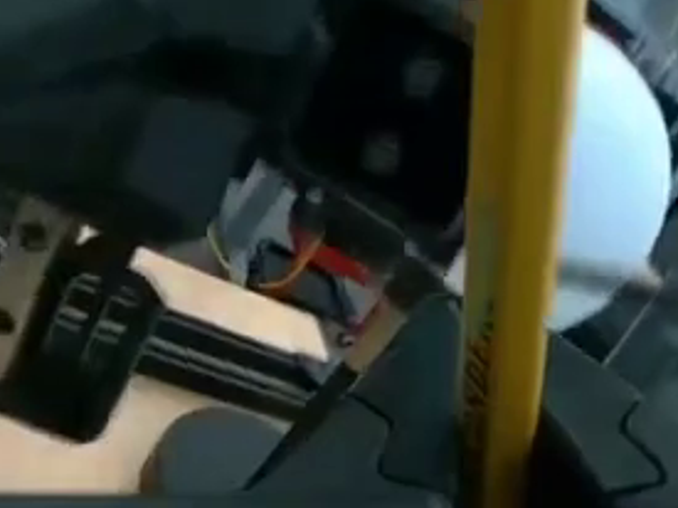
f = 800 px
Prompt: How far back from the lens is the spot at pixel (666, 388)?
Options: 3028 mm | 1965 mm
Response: 1965 mm

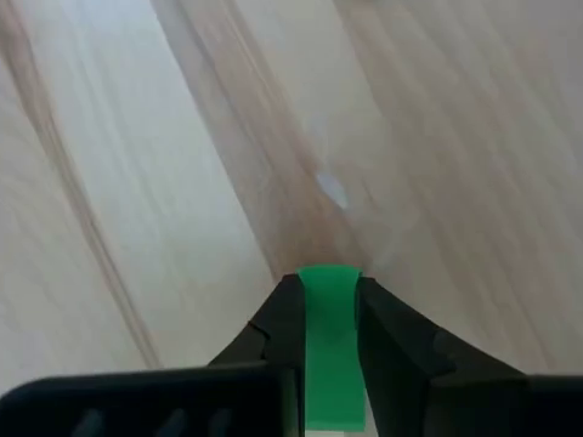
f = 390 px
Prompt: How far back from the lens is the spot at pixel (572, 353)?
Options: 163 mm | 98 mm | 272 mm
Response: 98 mm

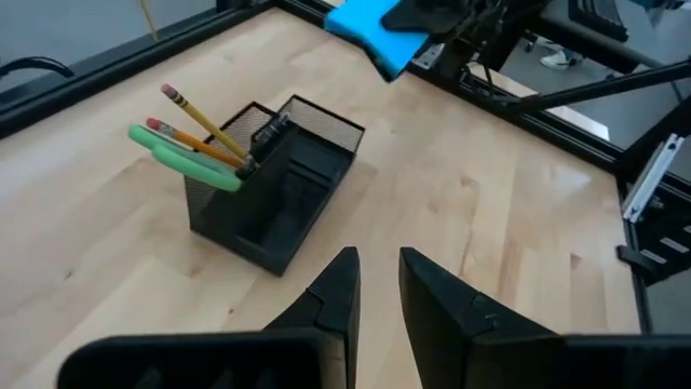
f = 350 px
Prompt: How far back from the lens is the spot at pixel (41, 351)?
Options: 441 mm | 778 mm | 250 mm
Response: 250 mm

